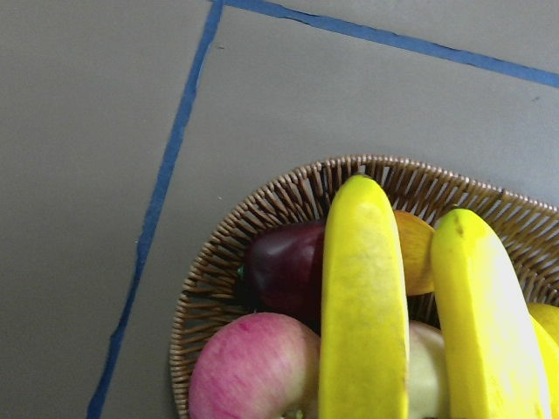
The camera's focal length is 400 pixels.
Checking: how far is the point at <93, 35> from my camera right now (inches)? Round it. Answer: 12
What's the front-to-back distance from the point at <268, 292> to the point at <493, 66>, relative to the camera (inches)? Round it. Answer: 3
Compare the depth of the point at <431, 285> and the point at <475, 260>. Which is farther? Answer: point at <431, 285>
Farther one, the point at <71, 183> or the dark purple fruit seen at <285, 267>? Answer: point at <71, 183>
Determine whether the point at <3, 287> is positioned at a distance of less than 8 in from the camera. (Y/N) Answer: N
